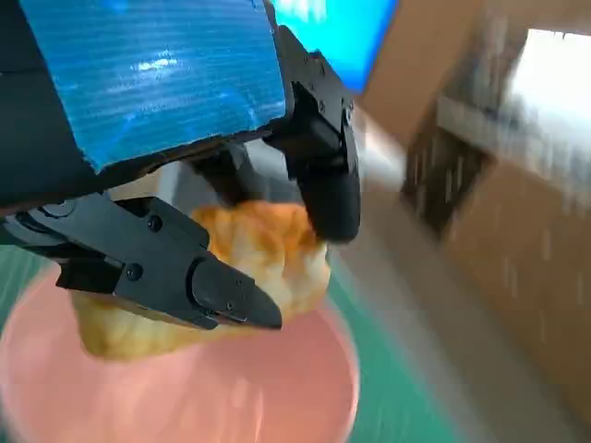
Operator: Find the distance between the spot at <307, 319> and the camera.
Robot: About 25.6 cm.
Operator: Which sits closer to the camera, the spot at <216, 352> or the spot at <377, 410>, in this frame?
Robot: The spot at <216, 352>.
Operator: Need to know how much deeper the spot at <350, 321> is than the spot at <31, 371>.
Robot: About 24.5 cm.
